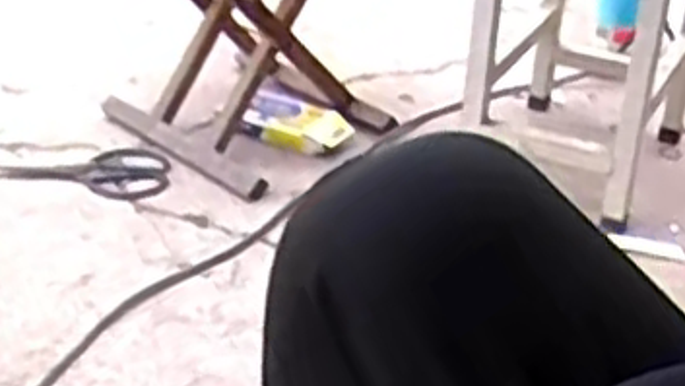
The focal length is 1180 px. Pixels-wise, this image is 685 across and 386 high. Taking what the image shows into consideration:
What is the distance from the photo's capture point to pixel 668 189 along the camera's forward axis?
1473 mm

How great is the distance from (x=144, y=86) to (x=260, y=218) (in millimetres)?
561

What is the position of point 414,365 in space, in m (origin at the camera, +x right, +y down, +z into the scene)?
(0.028, 0.067, 0.455)

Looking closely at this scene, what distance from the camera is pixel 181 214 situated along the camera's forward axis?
4.365ft

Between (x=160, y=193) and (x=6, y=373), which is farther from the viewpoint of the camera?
(x=160, y=193)

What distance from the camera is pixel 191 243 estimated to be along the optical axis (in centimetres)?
127.3

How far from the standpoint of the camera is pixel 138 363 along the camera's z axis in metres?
1.10

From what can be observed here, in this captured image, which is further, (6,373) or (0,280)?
(0,280)

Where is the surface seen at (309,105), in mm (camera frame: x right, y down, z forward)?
(-42, -111, 1490)

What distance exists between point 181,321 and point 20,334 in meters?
0.16

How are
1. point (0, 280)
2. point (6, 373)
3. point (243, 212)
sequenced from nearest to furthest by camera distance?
point (6, 373)
point (0, 280)
point (243, 212)

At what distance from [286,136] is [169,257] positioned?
0.905 ft

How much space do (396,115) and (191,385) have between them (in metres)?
0.62

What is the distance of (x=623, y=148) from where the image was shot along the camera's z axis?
132.6cm

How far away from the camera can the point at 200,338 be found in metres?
1.14

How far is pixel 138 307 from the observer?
117.9 centimetres

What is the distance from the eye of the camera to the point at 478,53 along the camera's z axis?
1.37 m

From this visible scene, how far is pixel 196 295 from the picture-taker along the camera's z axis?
119.6 cm

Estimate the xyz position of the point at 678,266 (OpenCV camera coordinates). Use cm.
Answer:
(35.8, 7.9, 127.4)

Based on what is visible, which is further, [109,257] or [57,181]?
[57,181]

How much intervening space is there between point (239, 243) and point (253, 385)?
0.728 feet

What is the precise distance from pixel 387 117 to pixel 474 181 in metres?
1.08

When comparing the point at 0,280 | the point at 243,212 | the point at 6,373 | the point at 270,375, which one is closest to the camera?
the point at 270,375
